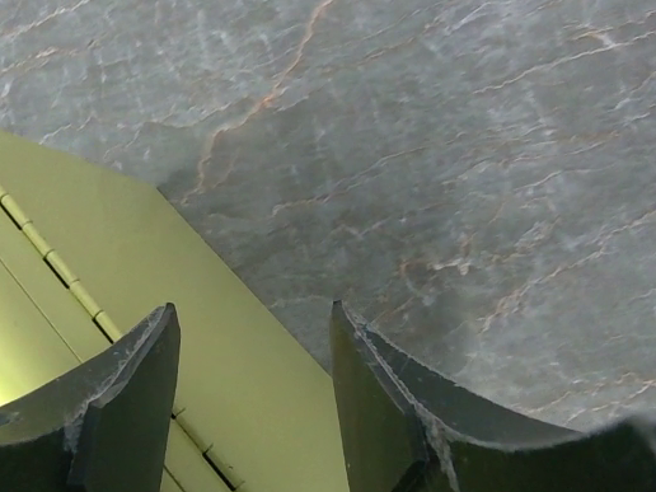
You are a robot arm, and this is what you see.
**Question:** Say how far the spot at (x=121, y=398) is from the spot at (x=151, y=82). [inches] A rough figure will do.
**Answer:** About 12 in.

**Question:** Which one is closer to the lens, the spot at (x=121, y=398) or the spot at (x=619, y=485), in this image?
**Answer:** The spot at (x=619, y=485).

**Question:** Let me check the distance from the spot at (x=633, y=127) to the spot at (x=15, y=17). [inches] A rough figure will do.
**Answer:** About 16 in.

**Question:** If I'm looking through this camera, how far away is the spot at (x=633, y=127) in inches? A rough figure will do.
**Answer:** About 12 in.

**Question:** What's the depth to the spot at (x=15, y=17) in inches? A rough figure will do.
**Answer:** About 14 in.

